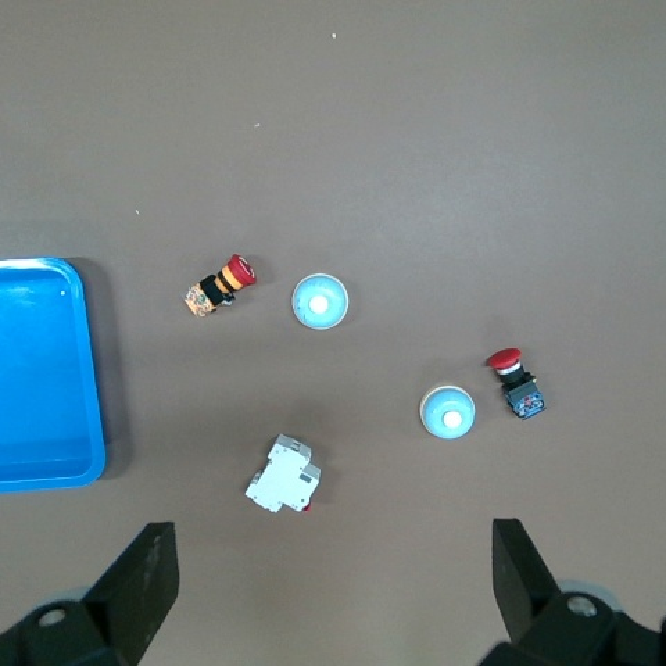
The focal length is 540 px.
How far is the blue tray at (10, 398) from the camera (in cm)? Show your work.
True size ≈ 26.2 cm
Edge pixels: (0, 260), (15, 490)
Apparent size = √((15 − 0)² + (490 − 260)²) = 230 px
Depth = focal length × true size ÷ apparent size = 540 × 26.2 ÷ 230 = 61.5 cm
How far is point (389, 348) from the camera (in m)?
0.635
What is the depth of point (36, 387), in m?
0.627
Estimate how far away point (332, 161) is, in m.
0.605
